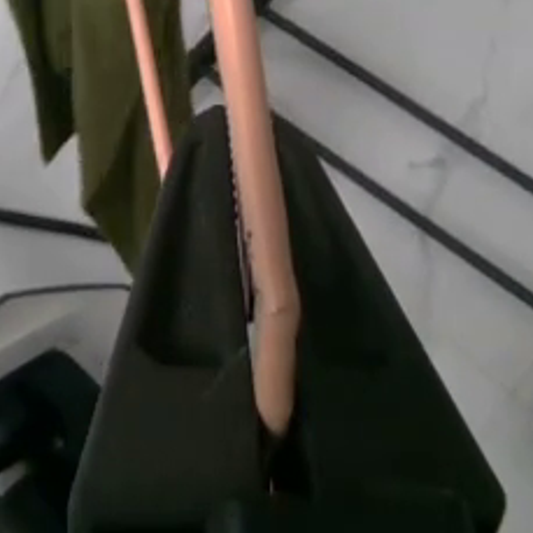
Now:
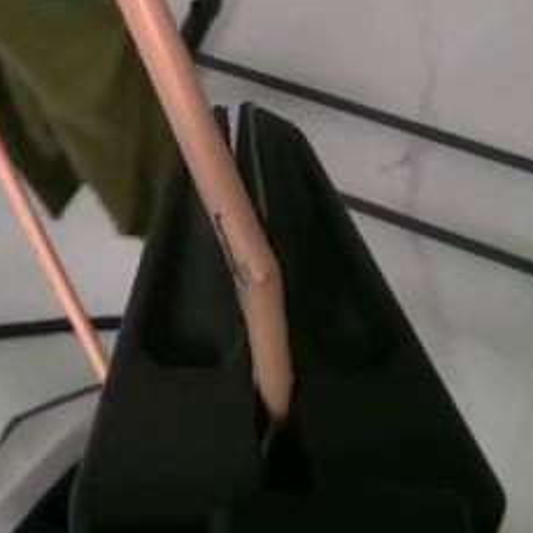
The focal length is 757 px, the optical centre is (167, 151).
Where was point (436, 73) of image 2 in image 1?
[491, 89]
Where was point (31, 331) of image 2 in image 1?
[33, 224]
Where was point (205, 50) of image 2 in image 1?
[274, 6]
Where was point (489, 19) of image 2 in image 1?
out of view
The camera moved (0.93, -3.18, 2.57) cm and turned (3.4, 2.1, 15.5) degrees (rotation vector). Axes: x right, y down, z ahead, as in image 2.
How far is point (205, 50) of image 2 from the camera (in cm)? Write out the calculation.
In image 1: (274, 6)
Lens distortion: small
With the camera's turn undone = (274, 6) rotated by (-3.4, -2.1, -15.5) degrees = (209, 33)
Parallax in y = 33 - 50 = -17 px
Pixels from centre = 33 - 151 = -118 px
Depth = (focal length * move down - pixels from centre * move ahead) / parallax = (757 * (-3.18) - (-118) * 2.57) / (-17) = (-2407.26 - (-303.26)) / (-17) = -2104 / (-17) = 123.8 cm
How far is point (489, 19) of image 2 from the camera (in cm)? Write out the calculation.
In image 1: out of view, so can't triangulate
Depth by eye: about 117.3 cm
